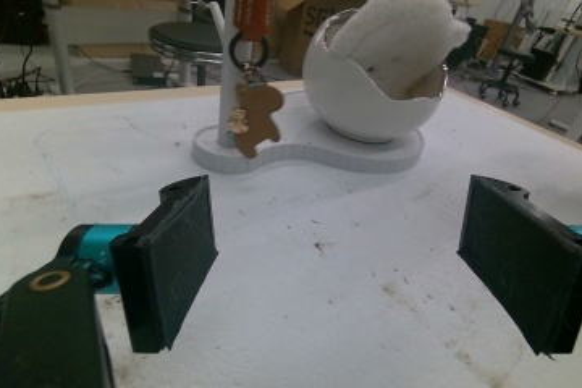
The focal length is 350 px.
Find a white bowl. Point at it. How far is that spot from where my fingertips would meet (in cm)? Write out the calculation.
Where the fingertips would meet: at (337, 217), depth ≈ 11.4 cm
White bowl: at (371, 117), depth ≈ 30.4 cm
Ahead = object depth − fingertip depth = 30.4 − 11.4 = 19.0 cm
Right of the fingertips ≈ 4.5 cm
Down from the fingertips ≈ -7.4 cm
Total distance = √(ahead² + right² + down²) = √(19.0² + 4.5² + (-7.4)²) = 20.9 cm
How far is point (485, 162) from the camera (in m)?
0.41
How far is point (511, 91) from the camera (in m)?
3.32
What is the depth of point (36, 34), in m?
2.07
